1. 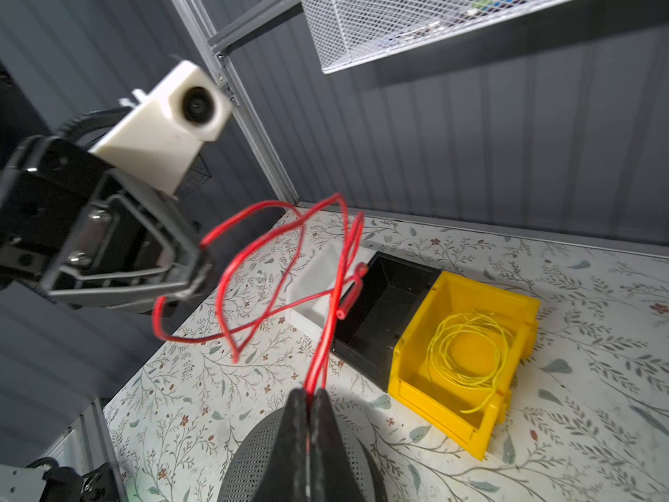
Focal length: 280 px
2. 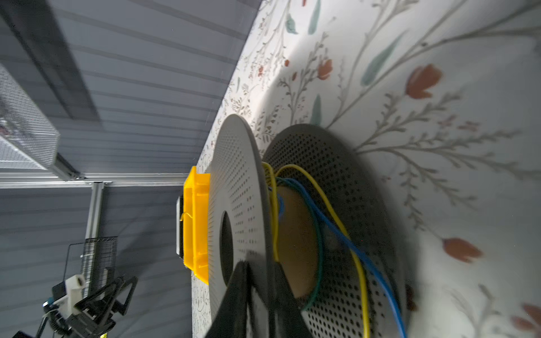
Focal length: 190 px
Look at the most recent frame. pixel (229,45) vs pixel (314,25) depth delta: 19.8 centimeters
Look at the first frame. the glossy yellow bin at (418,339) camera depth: 40.8 centimeters
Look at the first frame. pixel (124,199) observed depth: 12.9 centimeters
